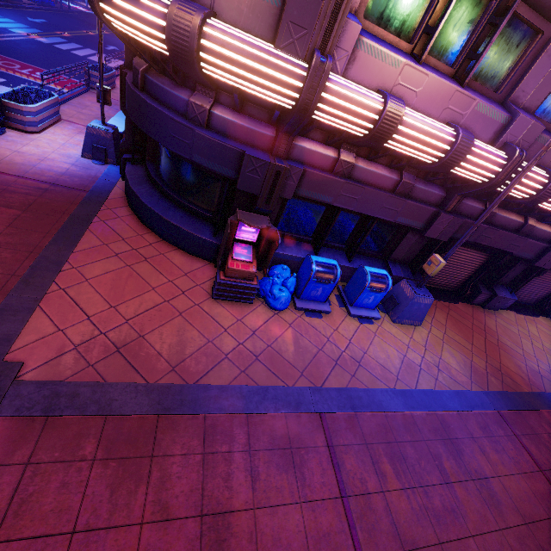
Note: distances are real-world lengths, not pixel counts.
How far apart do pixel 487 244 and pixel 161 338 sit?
9678 mm

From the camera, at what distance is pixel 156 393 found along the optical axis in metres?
4.40

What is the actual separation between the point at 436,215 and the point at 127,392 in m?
8.19

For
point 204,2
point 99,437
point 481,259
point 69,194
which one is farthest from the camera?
point 481,259

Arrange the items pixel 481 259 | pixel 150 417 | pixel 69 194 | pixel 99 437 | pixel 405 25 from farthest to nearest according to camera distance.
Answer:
pixel 481 259 > pixel 69 194 > pixel 405 25 > pixel 150 417 > pixel 99 437

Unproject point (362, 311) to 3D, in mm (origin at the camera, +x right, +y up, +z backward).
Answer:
(2434, -1005, -7750)

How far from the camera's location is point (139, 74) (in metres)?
6.05

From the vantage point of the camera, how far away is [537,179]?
662 centimetres

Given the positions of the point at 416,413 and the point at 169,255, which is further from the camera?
the point at 169,255

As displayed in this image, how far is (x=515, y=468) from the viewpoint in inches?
225

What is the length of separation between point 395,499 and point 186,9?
8314 millimetres

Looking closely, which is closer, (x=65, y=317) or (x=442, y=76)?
(x=65, y=317)

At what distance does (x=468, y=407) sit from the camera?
6520 millimetres

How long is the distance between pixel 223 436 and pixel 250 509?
0.99m

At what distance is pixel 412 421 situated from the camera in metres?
5.71

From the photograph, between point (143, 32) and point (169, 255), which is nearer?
point (143, 32)

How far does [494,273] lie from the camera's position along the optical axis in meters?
10.4

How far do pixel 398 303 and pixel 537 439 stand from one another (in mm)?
4326

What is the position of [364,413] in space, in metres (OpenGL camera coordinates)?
(1.77, -2.74, -5.46)

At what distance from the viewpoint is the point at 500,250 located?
9.46 m

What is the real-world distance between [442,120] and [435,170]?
3.25ft

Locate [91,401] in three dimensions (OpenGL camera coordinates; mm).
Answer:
(-2684, -1842, -4023)

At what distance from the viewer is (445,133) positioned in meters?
5.56
